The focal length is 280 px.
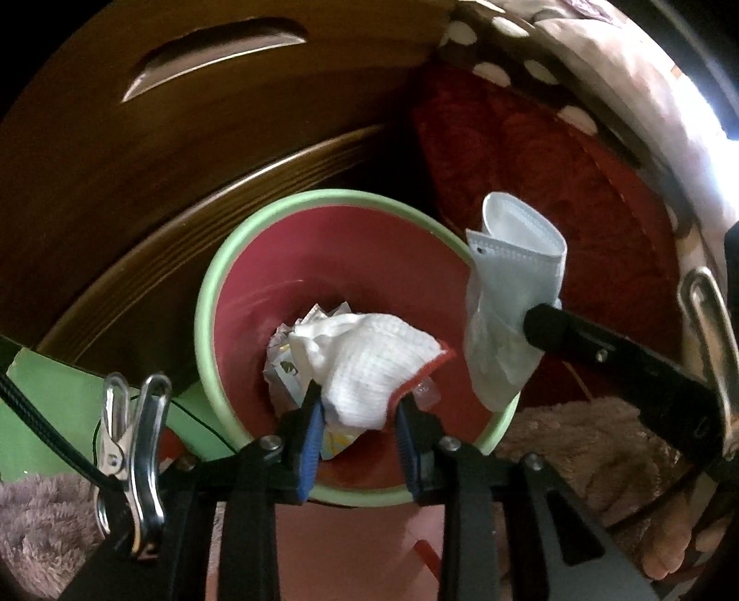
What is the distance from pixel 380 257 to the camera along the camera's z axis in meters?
0.291

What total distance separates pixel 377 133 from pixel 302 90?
0.112 meters

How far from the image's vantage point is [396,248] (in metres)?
0.274

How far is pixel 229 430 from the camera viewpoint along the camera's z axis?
0.144 m

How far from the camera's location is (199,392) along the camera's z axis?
0.368m

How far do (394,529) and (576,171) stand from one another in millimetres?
501

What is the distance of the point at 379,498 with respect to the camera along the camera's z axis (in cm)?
14.8

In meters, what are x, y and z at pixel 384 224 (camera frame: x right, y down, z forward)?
(0.023, -0.083, 0.251)

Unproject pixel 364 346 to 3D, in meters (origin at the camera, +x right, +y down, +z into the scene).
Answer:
(0.002, 0.011, 0.102)

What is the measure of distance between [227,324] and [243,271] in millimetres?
42

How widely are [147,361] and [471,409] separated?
31.3 centimetres

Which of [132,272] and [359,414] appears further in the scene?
[132,272]

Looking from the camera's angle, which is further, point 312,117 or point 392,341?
point 312,117

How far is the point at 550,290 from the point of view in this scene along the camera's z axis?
0.094 metres

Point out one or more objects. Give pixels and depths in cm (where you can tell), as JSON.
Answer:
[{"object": "face mask", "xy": [512, 286], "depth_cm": 10.3}, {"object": "spring clip", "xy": [134, 444]}]

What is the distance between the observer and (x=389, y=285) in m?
0.322

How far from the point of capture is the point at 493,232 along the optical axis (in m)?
0.111

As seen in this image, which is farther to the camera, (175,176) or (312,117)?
(312,117)
